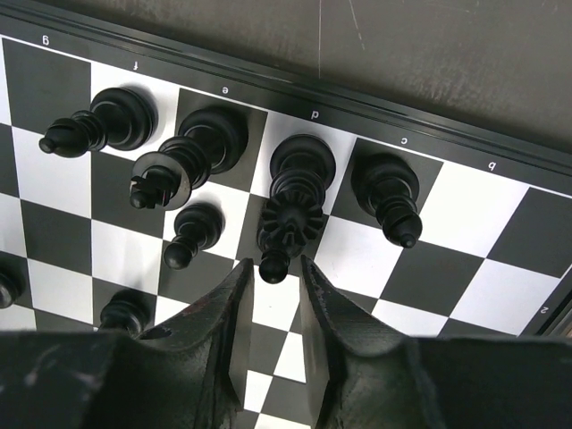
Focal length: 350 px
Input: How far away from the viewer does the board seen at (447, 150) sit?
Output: 13.3 cm
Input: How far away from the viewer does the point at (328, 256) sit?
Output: 16.0 cm
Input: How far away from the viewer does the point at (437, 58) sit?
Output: 13.8 cm
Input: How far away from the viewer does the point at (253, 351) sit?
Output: 19.3 cm
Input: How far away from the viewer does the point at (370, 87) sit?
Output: 14.6 cm
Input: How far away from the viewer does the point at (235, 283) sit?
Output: 11.0 cm
